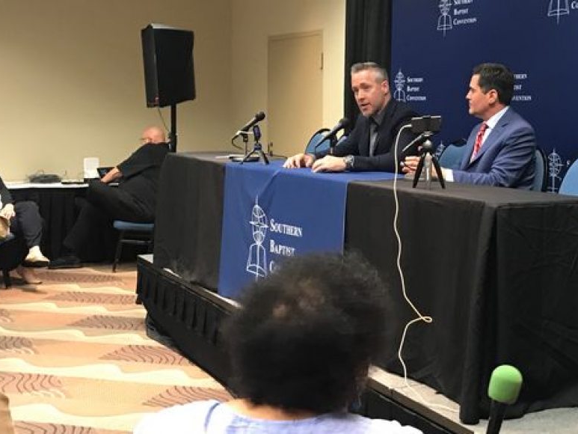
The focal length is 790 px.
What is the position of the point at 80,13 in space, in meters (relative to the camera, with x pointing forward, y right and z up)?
(7.72, -2.05, 2.00)

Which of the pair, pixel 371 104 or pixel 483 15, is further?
pixel 483 15

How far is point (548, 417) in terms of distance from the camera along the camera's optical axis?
8.31 feet

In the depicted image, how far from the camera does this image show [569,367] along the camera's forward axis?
263 cm

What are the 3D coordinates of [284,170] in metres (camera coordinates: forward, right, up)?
(3.61, -0.02, 0.21)

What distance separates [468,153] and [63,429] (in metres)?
2.29

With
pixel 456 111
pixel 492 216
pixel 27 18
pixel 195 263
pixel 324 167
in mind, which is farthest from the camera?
pixel 27 18

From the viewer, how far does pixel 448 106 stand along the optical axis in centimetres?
544

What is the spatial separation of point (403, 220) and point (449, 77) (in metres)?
2.89

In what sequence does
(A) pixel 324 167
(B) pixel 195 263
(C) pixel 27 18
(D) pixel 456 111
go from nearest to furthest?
(A) pixel 324 167, (B) pixel 195 263, (D) pixel 456 111, (C) pixel 27 18

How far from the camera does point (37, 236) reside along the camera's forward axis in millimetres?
6150

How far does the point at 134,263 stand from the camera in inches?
283

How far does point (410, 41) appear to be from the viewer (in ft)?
19.1

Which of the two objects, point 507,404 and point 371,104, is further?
point 371,104

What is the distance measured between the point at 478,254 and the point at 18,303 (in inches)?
161

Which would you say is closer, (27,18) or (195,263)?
(195,263)

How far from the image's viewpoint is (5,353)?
4.43 metres

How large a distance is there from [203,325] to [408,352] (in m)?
1.54

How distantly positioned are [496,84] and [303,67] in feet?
12.2

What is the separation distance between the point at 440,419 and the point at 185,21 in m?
6.60

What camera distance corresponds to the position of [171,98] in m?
6.11

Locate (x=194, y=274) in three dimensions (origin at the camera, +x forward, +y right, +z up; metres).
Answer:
(4.36, -0.52, -0.32)

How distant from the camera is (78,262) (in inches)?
274
